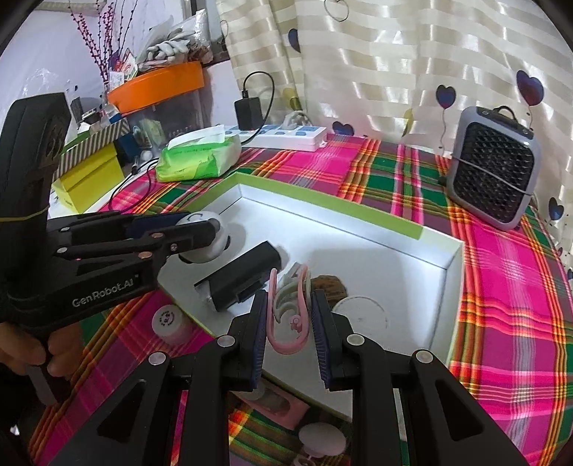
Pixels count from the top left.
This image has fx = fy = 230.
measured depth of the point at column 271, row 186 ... 9in
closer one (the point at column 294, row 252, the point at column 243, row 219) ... The point at column 294, row 252
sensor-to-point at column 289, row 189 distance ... 9in
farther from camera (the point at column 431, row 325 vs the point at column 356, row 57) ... The point at column 356, row 57
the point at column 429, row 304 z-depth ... 6in
